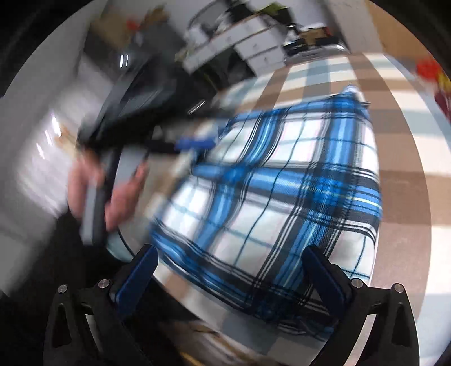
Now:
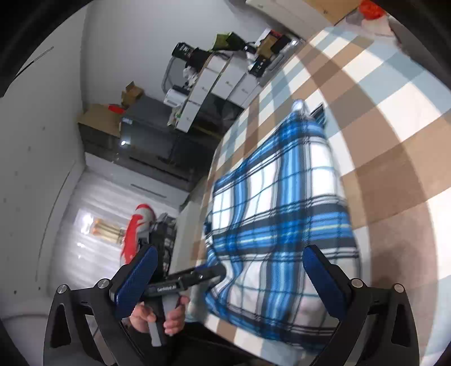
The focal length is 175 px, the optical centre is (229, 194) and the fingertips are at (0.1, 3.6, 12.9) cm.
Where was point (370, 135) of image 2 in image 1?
[399, 152]
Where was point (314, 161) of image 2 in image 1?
[366, 139]
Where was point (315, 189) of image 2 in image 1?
[363, 162]
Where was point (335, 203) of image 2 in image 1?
[377, 184]
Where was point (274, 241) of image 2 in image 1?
[304, 193]
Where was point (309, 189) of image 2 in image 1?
[357, 160]
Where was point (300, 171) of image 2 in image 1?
[352, 141]
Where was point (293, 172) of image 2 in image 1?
[343, 138]
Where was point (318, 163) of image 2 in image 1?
[369, 143]
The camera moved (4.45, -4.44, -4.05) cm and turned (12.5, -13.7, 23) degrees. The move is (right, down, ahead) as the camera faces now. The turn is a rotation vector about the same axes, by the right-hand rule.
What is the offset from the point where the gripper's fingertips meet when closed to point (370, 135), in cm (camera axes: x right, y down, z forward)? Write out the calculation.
Match in image 1: (399, 152)
Lens distortion: too large to triangulate
Estimated depth ~ 13.6 cm
Right of the camera ~ 15.5 cm
Down from the camera ~ -6.5 cm
Offset = (right, down, depth) - fingertips = (15.5, -6.5, 13.6) - (0.1, 3.6, 12.9) = (15.4, -10.1, 0.7) cm
Between the fingers? no
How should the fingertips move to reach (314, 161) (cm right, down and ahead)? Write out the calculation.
Match in image 1: (366, 139)
Lens distortion: too large to triangulate
Estimated depth ~ 14.5 cm
Right of the camera ~ 7.8 cm
Down from the camera ~ -3.0 cm
Offset = (right, down, depth) - fingertips = (7.8, -3.0, 14.5) - (0.1, 3.6, 12.9) = (7.7, -6.6, 1.6) cm
Between the fingers? no
